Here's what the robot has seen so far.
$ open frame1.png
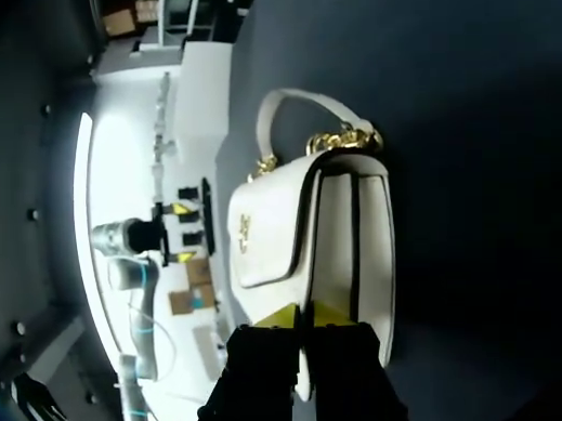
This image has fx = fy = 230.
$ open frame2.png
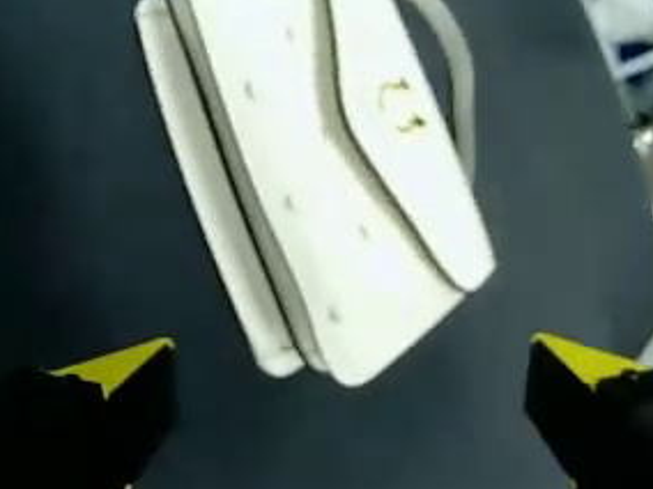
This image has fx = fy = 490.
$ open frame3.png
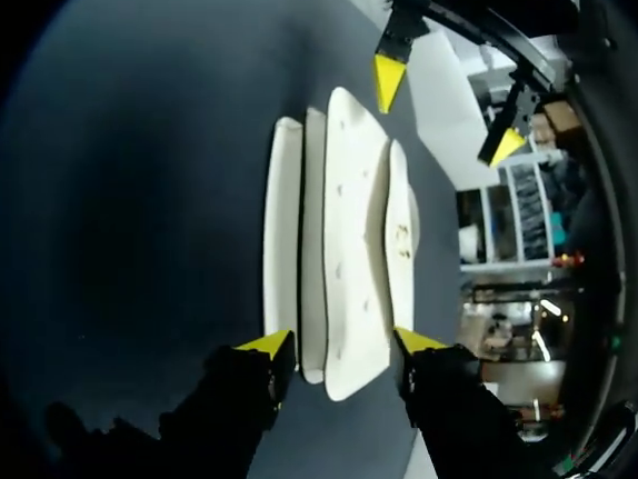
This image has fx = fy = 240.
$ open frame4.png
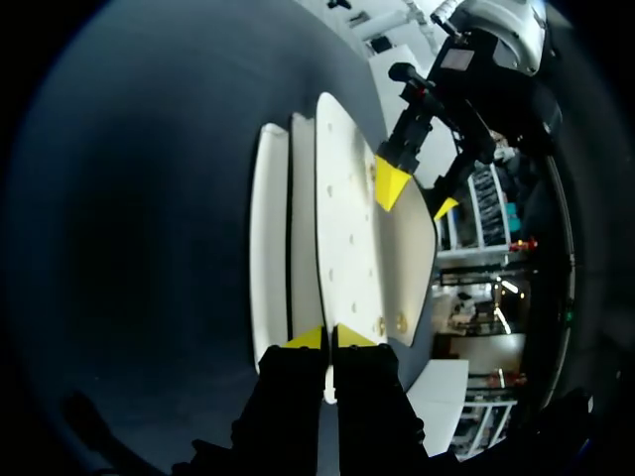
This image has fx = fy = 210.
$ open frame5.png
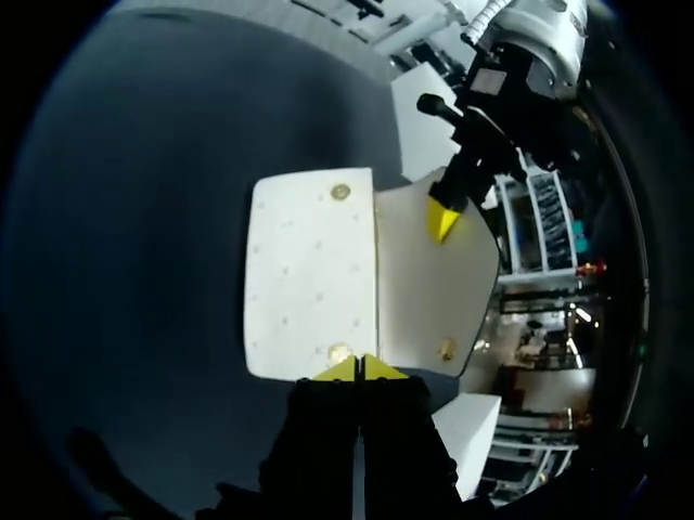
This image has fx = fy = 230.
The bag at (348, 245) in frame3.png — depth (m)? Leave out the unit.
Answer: 0.139
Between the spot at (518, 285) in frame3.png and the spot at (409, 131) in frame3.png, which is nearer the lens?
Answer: spot at (409, 131) in frame3.png
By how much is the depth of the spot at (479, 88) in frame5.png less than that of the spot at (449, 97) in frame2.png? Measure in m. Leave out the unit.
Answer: 0.220
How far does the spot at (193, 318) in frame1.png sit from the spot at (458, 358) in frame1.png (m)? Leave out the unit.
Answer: 3.073
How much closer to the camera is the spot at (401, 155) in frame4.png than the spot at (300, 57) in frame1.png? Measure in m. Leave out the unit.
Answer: 0.057
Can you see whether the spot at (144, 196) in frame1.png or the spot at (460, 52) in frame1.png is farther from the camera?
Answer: spot at (144, 196) in frame1.png
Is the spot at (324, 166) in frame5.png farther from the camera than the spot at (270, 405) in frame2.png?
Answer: yes
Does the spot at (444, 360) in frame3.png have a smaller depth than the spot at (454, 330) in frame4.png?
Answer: yes
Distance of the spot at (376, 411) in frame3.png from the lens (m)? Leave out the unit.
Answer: 0.235
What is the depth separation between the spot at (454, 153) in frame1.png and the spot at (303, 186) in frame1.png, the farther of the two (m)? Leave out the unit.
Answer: 0.041
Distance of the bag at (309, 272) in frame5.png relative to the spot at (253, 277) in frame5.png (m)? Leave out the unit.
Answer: 0.059
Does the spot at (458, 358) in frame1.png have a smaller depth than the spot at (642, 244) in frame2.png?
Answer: yes
